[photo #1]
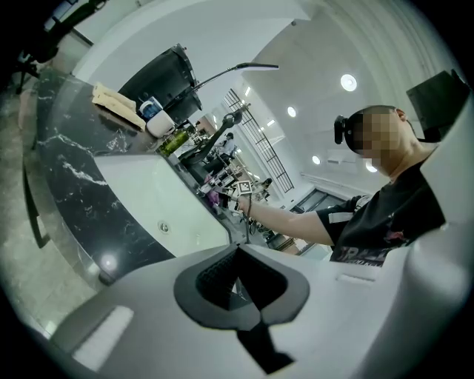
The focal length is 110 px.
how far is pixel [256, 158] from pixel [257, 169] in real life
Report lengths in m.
~0.64 meters.
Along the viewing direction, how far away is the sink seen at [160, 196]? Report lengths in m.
~0.24 meters.
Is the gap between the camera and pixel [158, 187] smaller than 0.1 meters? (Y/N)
N.
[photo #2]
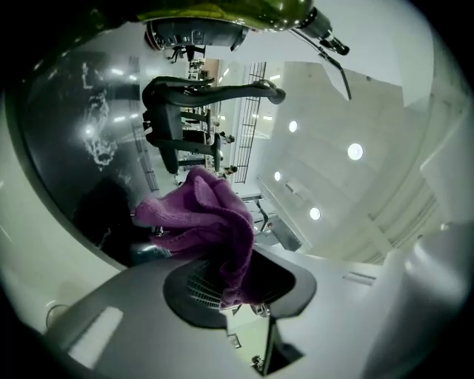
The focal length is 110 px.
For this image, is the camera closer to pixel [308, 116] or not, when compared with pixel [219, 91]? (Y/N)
N.
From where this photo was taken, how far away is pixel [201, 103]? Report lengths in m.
~0.45 meters.
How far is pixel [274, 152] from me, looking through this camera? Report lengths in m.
~5.93 meters.
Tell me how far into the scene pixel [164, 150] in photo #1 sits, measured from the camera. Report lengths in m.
~0.41 meters.
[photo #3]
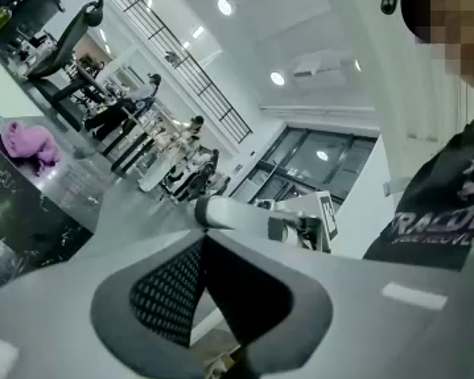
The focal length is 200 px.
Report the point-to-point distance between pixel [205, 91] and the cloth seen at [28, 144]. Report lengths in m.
~6.50 meters.
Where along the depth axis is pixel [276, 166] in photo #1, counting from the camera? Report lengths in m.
~6.16 meters.
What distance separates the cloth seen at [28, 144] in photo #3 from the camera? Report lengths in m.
~0.22 meters.
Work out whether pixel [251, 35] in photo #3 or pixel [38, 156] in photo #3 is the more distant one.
Pixel [251, 35] in photo #3.
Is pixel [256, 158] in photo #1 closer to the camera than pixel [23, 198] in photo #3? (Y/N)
N.
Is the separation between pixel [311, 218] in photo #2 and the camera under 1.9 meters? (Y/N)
N.
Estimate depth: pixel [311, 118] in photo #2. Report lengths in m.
~3.62 meters.
